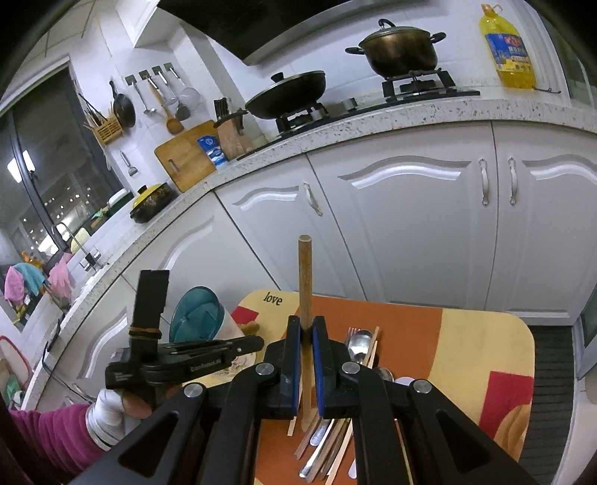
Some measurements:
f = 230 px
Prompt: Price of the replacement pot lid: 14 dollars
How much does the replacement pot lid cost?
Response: The replacement pot lid costs 14 dollars.

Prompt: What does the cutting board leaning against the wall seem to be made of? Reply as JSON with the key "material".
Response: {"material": "wood"}

Prompt: For this image, determine the depth of the wooden handle at (305, 276).
Response: 108 millimeters.

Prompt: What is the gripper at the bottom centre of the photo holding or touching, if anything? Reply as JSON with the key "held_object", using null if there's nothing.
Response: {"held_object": "wooden stick"}

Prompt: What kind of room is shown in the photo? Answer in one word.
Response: Kitchen

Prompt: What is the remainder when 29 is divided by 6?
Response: The remainder is 5

